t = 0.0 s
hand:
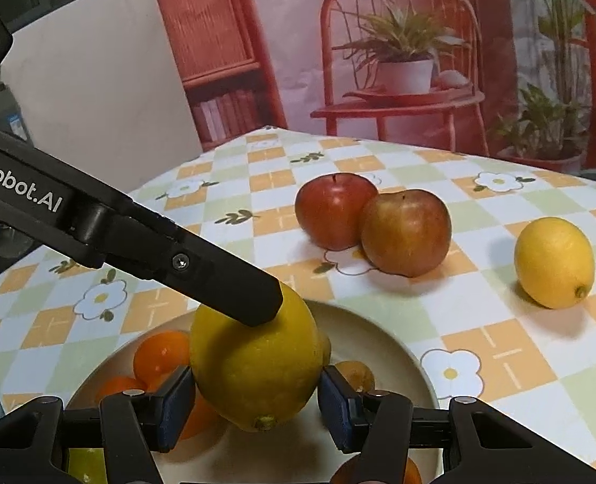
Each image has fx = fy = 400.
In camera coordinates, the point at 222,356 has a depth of 123 mm.
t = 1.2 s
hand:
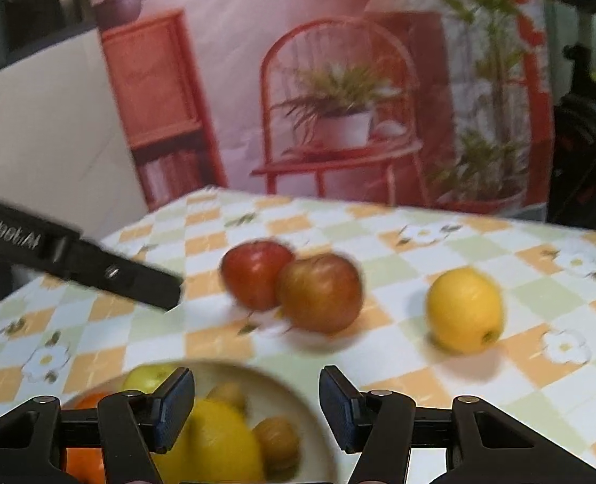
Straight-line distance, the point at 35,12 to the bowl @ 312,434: 1602 mm.
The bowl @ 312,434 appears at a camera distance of 194 mm.
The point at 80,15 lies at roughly 1080 mm from the camera.
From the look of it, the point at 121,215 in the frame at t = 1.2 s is 1232 mm from the camera.
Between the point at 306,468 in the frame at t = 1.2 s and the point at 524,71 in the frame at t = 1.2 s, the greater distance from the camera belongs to the point at 524,71 in the frame at t = 1.2 s.
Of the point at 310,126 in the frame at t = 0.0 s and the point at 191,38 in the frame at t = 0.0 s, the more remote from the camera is the point at 310,126 in the frame at t = 0.0 s.
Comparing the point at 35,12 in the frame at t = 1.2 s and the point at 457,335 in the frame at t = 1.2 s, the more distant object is the point at 35,12 in the frame at t = 1.2 s.
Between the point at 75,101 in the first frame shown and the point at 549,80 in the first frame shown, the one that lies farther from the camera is the point at 75,101 in the first frame shown.
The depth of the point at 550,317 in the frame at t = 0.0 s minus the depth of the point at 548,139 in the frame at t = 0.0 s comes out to -757 mm.
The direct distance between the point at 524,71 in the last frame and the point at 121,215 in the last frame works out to 1369 mm.
